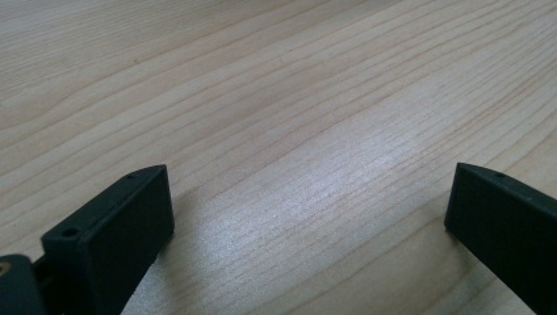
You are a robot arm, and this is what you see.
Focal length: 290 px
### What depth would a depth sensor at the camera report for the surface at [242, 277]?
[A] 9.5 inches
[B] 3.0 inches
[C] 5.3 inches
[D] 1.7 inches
B

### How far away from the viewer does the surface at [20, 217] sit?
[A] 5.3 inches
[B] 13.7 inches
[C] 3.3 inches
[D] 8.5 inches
C

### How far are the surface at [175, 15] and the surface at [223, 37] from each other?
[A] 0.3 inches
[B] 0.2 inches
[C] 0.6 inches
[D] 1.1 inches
D

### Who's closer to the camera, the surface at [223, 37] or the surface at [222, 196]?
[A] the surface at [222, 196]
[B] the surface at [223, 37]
A

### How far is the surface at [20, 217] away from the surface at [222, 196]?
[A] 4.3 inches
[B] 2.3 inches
B

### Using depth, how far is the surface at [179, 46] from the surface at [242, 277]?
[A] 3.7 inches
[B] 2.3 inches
A

